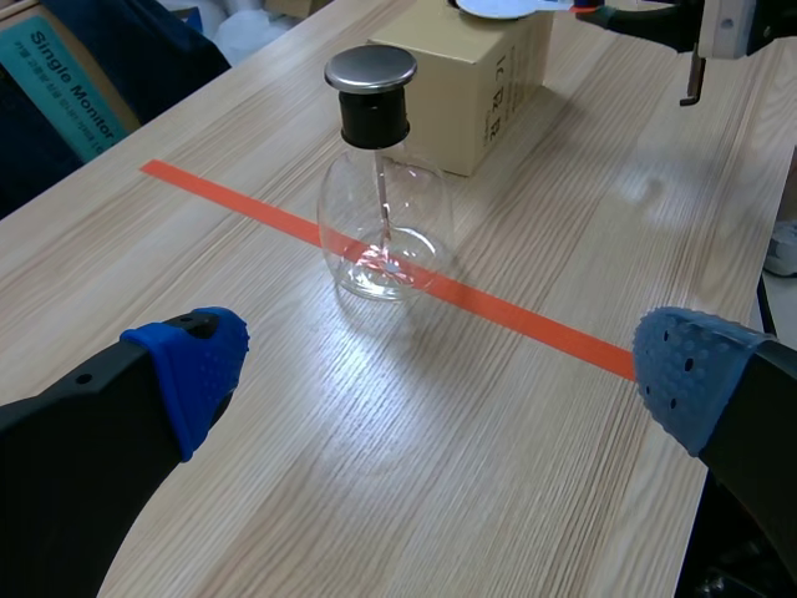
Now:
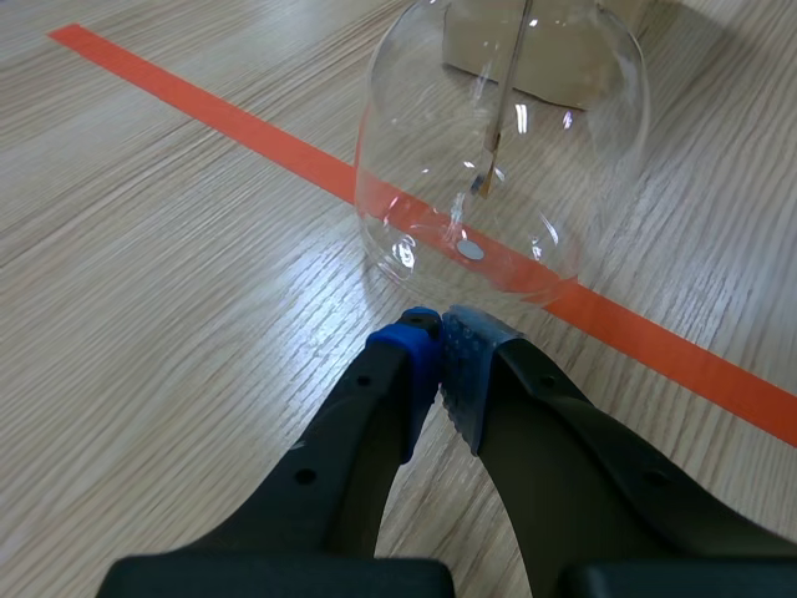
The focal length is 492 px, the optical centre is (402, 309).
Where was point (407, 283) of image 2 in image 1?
[357, 289]
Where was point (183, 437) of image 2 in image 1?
[251, 373]
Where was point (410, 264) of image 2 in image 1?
[358, 280]
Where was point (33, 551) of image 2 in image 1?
hidden
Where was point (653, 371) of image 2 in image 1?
[484, 319]
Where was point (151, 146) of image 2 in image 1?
[212, 230]
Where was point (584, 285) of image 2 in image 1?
[452, 279]
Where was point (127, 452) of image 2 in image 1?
hidden
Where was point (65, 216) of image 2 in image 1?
[174, 276]
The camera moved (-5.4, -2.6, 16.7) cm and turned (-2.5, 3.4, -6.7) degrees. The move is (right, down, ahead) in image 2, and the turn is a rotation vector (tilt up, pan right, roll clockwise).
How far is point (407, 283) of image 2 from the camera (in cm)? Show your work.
Match in image 1: (357, 289)
Lens distortion: small
Corrected for the turn = (357, 289) rotated by (2.5, -3.4, 6.7) degrees = (331, 260)
Disparity in x = 331 - 407 = -76 px
Pixels from centre = 331 - 402 = -71 px
Depth = (focal length * move right - pixels from centre * move ahead) / disparity = (492 * (-5.4) - (-71) * 16.7) / (-76) = (-2656.8 - (-1185.7)) / (-76) = -1471.1 / (-76) = 19.4 cm
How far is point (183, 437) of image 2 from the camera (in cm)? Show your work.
Match in image 1: (251, 373)
Lens distortion: small
Corrected for the turn = (251, 373) rotated by (2.5, -3.4, 6.7) degrees = (214, 332)
Disparity in y = 332 - 437 = -105 px
Pixels from centre = 332 - 309 = 23 px
Depth = (focal length * move down - pixels from centre * move ahead) / disparity = (492 * (-2.6) - 23 * 16.7) / (-105) = (-1279.2 - 384.1) / (-105) = -1663.3 / (-105) = 15.8 cm
